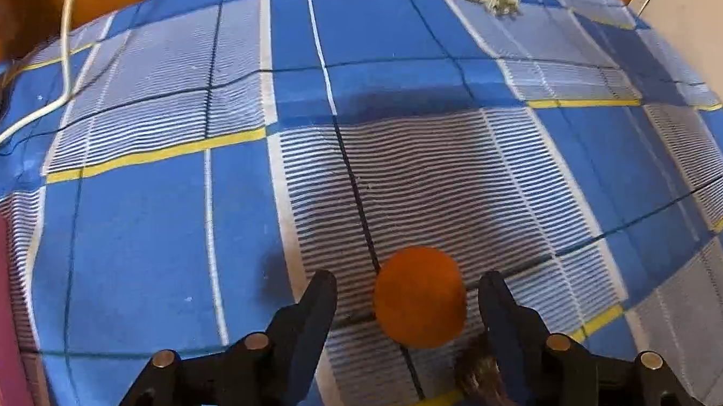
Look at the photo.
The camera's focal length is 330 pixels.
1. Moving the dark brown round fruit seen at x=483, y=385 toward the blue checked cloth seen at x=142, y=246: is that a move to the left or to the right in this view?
left
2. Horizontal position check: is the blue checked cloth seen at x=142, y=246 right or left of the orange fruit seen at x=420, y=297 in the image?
left
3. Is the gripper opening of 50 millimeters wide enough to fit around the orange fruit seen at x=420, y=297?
Yes
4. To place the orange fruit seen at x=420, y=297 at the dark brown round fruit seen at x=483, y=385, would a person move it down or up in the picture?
down
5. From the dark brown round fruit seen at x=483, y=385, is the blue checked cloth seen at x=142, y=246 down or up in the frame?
up
